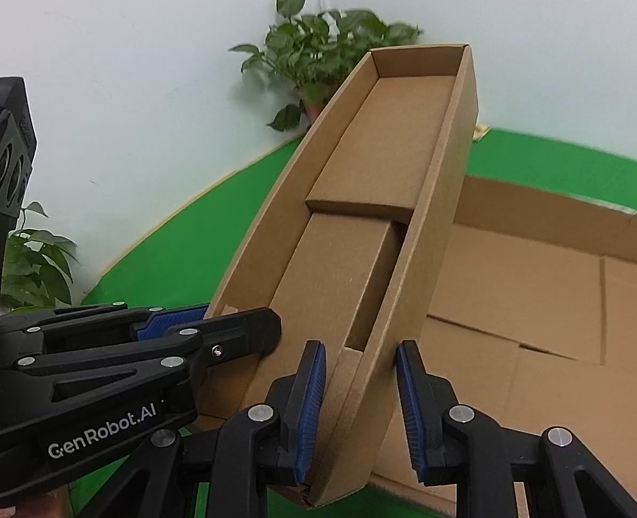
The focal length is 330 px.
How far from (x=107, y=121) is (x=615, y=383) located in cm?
82.3

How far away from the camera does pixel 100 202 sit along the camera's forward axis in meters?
0.547

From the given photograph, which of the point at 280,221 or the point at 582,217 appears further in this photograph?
the point at 582,217

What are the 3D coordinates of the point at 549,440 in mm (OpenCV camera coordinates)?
(52, 42, 54)

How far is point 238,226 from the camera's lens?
1.814 feet

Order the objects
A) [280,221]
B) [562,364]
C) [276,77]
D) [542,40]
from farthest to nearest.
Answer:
[276,77], [542,40], [562,364], [280,221]

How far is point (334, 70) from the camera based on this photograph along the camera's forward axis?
598mm

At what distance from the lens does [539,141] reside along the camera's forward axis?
571mm

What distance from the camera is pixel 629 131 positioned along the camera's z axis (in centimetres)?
42.8

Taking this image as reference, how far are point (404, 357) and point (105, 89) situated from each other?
66.8cm

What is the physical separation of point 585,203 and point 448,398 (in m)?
0.332

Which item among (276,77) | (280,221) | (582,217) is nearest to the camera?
(280,221)

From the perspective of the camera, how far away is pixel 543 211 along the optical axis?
12.41 inches

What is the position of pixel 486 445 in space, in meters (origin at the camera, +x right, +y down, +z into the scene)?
(0.036, 0.042, 0.058)

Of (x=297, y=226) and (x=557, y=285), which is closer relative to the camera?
(x=297, y=226)

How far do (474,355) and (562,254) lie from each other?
0.181m

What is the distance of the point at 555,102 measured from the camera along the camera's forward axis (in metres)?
0.522

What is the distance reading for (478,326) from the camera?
28.5cm

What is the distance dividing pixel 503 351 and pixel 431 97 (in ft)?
0.732

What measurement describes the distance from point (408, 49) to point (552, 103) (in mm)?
580

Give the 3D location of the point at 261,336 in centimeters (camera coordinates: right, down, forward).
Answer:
(-2.6, 3.5, 14.6)

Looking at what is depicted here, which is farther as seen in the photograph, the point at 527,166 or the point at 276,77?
the point at 276,77

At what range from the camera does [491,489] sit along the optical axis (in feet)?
0.150
